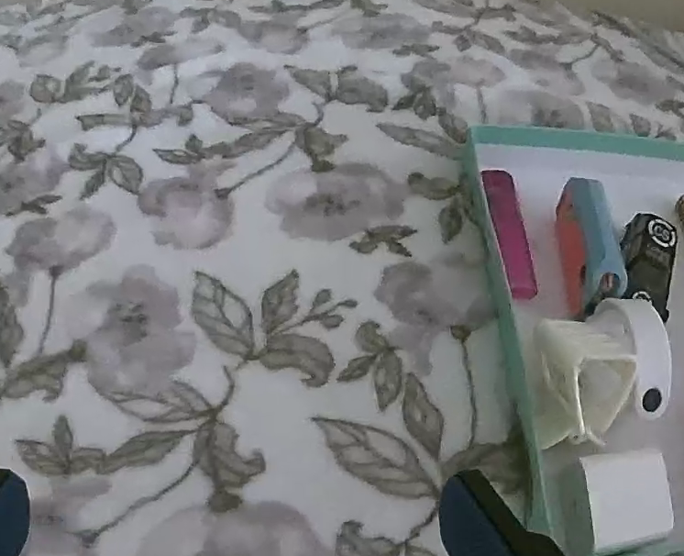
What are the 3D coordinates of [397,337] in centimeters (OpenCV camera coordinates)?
(2.7, 2.8, 26.7)

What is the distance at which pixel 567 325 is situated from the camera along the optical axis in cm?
23.4

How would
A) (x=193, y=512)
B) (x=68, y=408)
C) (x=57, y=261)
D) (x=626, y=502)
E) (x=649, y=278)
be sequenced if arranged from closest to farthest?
(x=626, y=502), (x=193, y=512), (x=68, y=408), (x=649, y=278), (x=57, y=261)

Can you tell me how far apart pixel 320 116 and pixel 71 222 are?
0.17 metres

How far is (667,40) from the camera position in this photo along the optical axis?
457 millimetres

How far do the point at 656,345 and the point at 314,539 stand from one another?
164mm

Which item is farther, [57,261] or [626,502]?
[57,261]

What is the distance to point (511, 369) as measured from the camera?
0.25 meters

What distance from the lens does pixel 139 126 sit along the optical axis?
349mm

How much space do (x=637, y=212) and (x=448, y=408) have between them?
0.18 metres

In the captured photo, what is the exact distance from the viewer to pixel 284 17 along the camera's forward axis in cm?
43.4

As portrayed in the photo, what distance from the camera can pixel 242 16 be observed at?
0.44 meters

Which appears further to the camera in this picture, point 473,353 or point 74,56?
point 74,56

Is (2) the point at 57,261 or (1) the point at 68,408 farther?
(2) the point at 57,261

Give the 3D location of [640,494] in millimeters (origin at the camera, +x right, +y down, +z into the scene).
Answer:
(126, 83, 195)

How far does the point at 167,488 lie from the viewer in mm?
219

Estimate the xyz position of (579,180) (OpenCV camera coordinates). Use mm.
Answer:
(125, -52, 275)

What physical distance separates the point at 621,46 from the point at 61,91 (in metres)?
0.48

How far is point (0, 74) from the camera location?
406 mm

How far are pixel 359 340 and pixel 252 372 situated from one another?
0.05 meters

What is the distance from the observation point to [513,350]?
244 mm

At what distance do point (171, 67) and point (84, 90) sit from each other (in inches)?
2.71

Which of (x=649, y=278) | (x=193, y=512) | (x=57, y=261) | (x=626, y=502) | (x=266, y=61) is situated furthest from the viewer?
(x=266, y=61)
